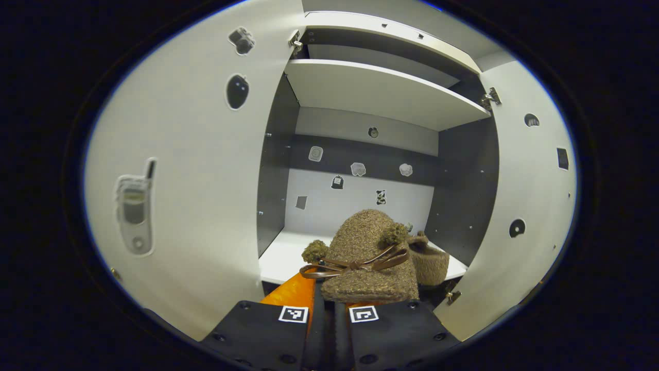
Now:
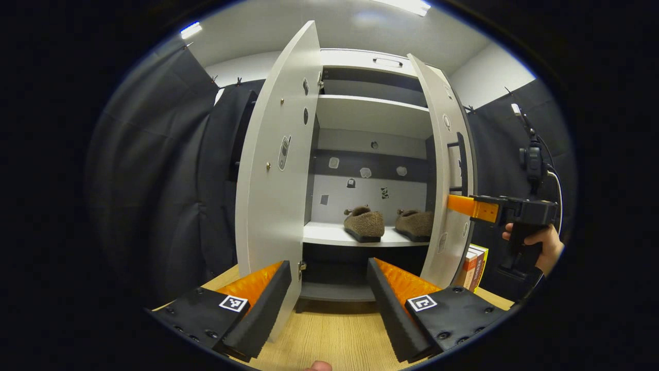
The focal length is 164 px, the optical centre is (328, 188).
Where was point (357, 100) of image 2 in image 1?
[354, 66]
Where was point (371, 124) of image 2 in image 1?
[372, 104]
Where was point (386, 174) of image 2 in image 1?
[385, 173]
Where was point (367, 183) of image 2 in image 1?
[359, 183]
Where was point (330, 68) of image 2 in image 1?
[317, 29]
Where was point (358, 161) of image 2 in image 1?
[349, 153]
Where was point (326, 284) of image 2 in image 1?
hidden
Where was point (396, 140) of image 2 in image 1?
[403, 128]
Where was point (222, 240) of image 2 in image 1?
hidden
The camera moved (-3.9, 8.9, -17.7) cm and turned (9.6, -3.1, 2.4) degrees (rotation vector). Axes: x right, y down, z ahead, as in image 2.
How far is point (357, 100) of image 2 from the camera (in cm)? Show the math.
Same point in image 1: (354, 66)
Lens distortion: too large to triangulate
Depth ≈ 46.3 cm
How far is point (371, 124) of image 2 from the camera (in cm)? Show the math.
Same point in image 1: (372, 104)
Lens distortion: too large to triangulate
Depth ≈ 62.0 cm
